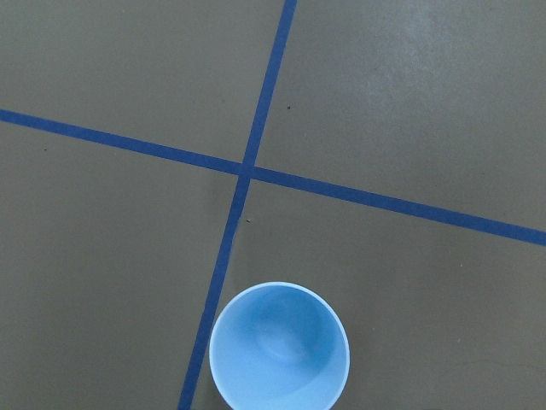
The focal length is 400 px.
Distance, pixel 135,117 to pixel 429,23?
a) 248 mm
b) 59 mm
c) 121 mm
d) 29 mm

a

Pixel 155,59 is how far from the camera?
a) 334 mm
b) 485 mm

a

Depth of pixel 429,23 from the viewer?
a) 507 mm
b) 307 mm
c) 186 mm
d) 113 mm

b

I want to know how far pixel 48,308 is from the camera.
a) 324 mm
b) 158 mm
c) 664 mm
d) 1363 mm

a

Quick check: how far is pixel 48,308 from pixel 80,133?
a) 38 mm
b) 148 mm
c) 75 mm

b

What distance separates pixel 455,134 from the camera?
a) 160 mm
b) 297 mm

b

